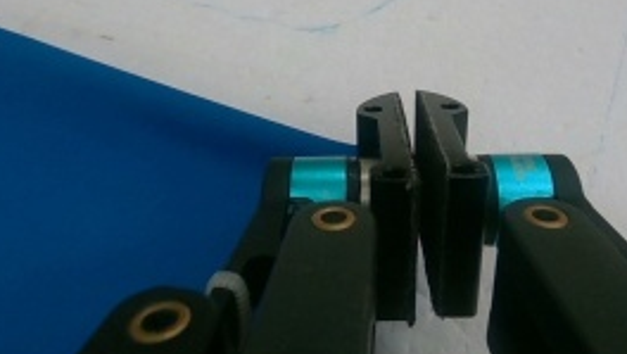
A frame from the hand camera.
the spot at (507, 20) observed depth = 15.6 cm.
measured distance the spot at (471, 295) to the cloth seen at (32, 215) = 11.3 cm.
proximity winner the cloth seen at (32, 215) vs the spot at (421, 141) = The spot at (421, 141).
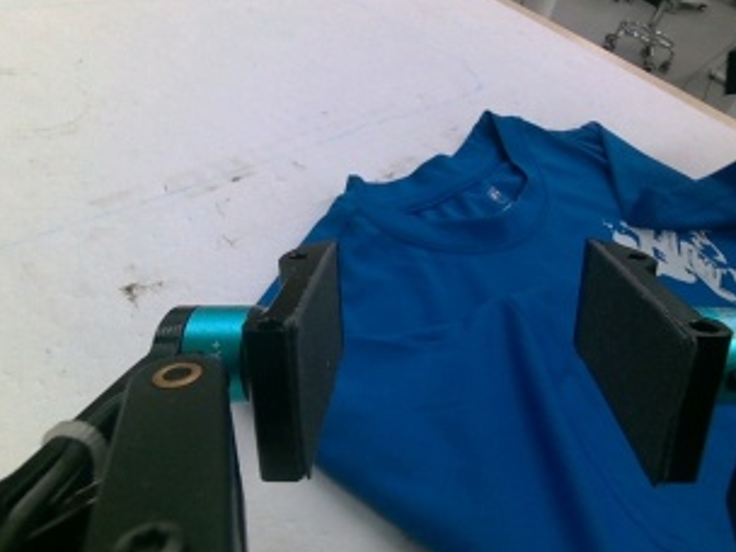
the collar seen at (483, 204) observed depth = 25.8 cm.
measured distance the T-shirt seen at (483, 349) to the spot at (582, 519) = 6.7 cm.
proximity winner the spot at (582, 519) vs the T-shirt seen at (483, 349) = The spot at (582, 519).
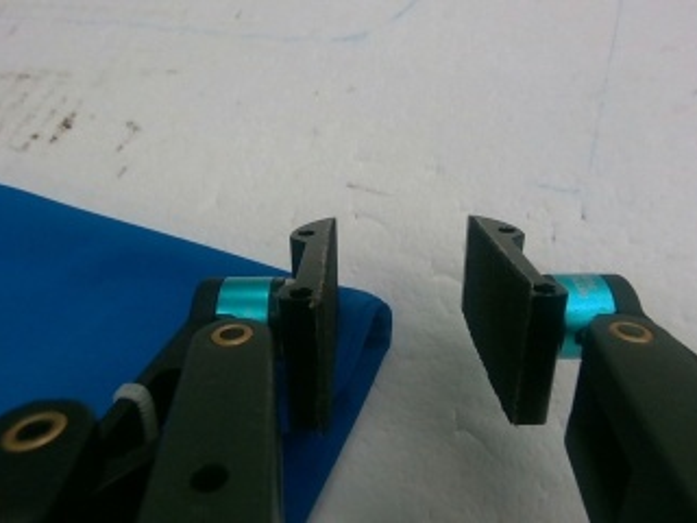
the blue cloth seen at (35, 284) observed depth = 14.5 cm.
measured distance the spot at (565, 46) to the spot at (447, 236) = 8.3 cm.
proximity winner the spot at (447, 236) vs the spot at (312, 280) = The spot at (312, 280).
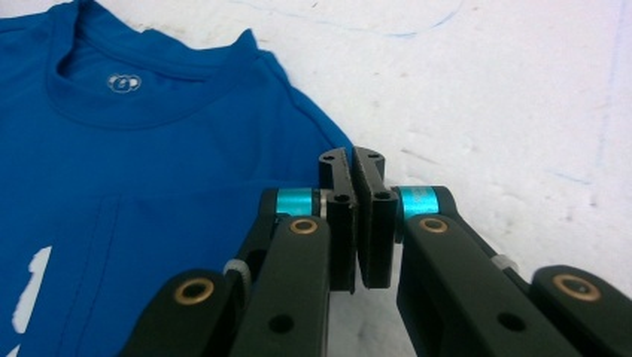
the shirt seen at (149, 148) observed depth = 14.0 cm.
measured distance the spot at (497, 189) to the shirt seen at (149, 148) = 14.0 cm.
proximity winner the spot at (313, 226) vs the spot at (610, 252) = The spot at (313, 226).
